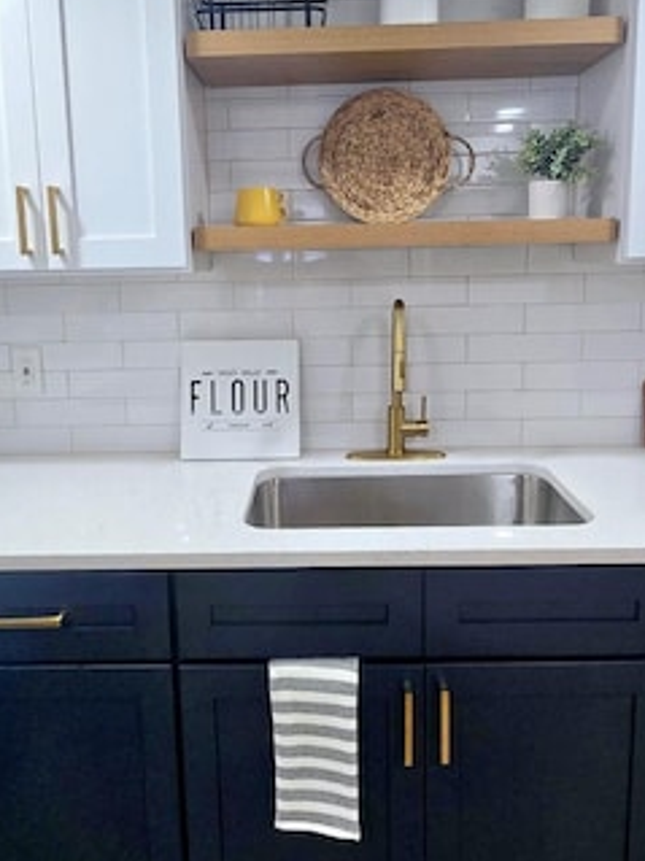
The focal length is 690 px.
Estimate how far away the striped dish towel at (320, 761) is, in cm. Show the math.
Endpoints: (312, 659), (316, 835)
Actual size ≈ 34.1 cm
Size in the image = √((316 − 312)² + (835 − 659)²) = 176 px
Depth = focal length × actual size ÷ size in the image = 690 × 34.1 ÷ 176 = 133.7 cm
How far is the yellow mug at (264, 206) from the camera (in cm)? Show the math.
Endpoints: (234, 207), (287, 207)
Actual size ≈ 12.9 cm
Size in the image = 287 − 234 = 53 px
Depth = focal length × actual size ÷ size in the image = 690 × 12.9 ÷ 53 = 167.9 cm
